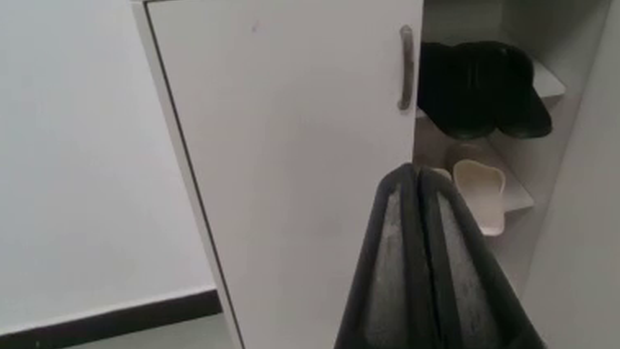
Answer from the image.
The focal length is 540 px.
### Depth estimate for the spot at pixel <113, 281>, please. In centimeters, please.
The depth is 94.3 centimeters.

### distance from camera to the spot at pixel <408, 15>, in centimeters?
That's 46.4 centimeters.

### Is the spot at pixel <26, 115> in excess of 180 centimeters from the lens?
nope

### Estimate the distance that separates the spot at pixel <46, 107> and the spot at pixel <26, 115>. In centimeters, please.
My estimate is 2.7 centimeters.

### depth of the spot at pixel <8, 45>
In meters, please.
0.682 meters.

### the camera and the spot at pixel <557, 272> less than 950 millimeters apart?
yep

